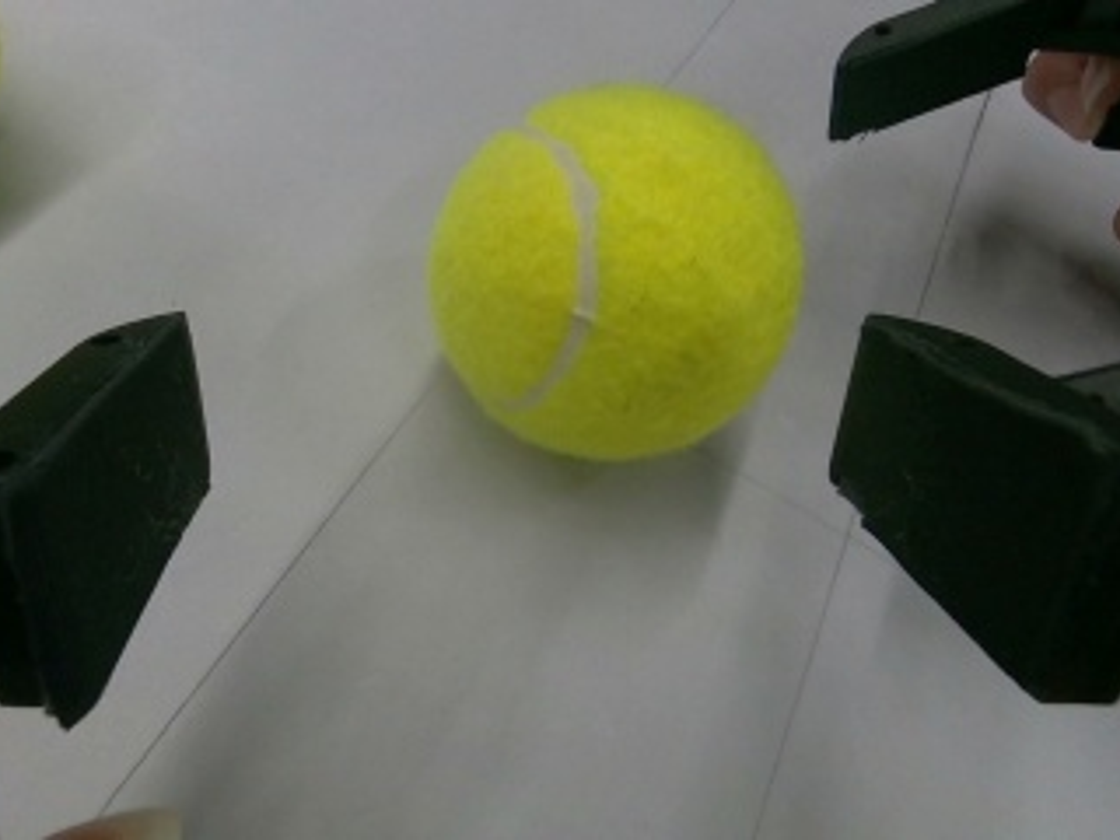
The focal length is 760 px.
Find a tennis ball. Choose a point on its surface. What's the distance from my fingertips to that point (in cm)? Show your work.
Where the fingertips would meet: at (506, 387), depth ≈ 10.8 cm
Tennis ball: at (614, 271), depth ≈ 11.1 cm
Ahead = object depth − fingertip depth = 11.1 − 10.8 = 0.3 cm
Right of the fingertips ≈ 1.6 cm
Down from the fingertips ≈ -1.7 cm
Total distance = √(ahead² + right² + down²) = √(0.3² + 1.6² + (-1.7)²) = 2.4 cm
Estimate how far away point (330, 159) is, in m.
0.19
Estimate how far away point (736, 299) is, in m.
0.12
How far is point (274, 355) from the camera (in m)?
0.16
